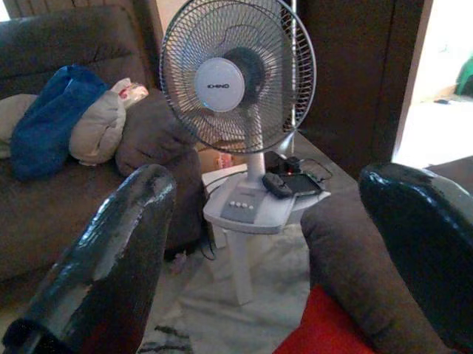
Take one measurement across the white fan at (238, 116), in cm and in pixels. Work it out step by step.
Physical size ≈ 30.0 cm
Edge pixels: (176, 116), (304, 116)
Size in the image = 304 - 176 = 128 px
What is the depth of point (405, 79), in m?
1.074
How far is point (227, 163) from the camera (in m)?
1.125
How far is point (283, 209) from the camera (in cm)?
80.7
